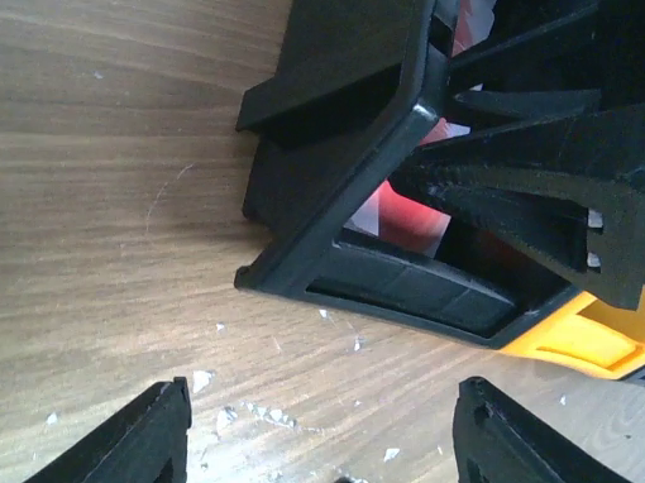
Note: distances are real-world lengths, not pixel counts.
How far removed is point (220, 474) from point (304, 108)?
4.42 inches

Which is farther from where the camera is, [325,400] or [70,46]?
[325,400]

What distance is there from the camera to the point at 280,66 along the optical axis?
0.170 meters

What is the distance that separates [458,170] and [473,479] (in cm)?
7.6

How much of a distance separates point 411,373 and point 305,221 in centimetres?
12.0

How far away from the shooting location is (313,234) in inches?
4.63

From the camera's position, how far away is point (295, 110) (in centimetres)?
13.3

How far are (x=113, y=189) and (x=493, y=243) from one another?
0.144 m

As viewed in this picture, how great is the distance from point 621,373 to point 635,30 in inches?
7.78

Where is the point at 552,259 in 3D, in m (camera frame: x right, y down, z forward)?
(0.067, 0.005, 0.145)

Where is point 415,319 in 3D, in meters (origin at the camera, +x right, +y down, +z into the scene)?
(0.030, 0.025, 0.162)

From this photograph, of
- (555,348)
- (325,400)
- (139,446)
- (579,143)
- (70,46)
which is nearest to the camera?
(139,446)

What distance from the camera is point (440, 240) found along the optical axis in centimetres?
20.8

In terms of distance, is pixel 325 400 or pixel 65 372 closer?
pixel 65 372

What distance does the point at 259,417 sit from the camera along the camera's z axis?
0.532ft

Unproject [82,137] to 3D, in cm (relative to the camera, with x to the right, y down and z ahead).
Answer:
(-6.4, -2.8, 13.0)

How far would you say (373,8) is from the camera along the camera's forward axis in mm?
125

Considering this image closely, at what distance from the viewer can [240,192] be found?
0.527 ft

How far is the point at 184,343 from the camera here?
5.76 inches

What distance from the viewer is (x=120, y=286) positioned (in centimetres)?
13.5

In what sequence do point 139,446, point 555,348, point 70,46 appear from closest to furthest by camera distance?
point 139,446 → point 70,46 → point 555,348

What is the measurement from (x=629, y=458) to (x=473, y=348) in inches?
8.59

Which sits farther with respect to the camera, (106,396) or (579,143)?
(106,396)
